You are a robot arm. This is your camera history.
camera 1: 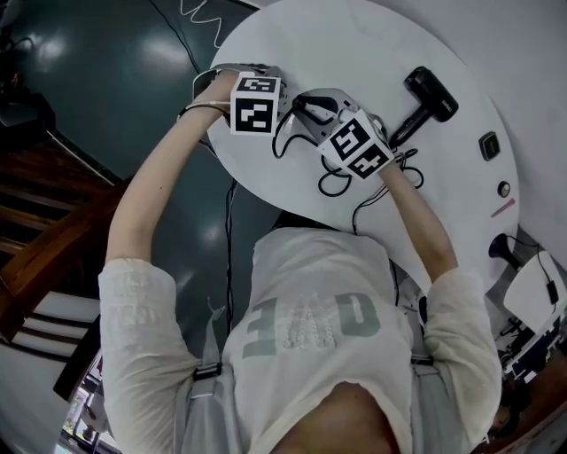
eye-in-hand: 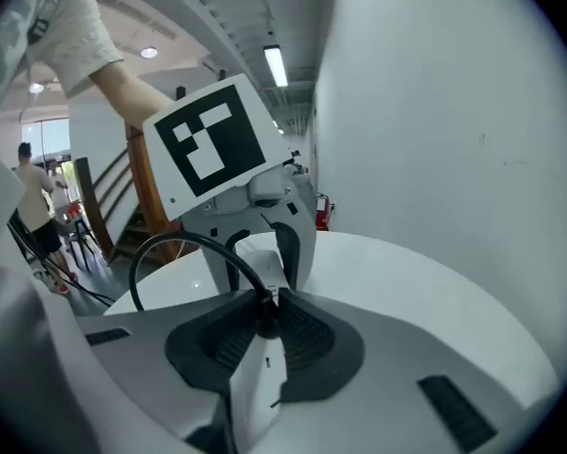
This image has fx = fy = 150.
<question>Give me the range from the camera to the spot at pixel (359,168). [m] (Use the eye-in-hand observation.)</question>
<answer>0.80</answer>
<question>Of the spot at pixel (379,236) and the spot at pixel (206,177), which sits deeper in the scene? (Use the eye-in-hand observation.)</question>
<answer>spot at pixel (379,236)</answer>
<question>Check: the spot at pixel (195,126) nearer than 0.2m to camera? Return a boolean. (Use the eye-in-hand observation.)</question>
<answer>true</answer>
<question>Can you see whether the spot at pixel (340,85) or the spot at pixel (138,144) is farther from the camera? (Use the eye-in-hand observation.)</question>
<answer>spot at pixel (340,85)</answer>
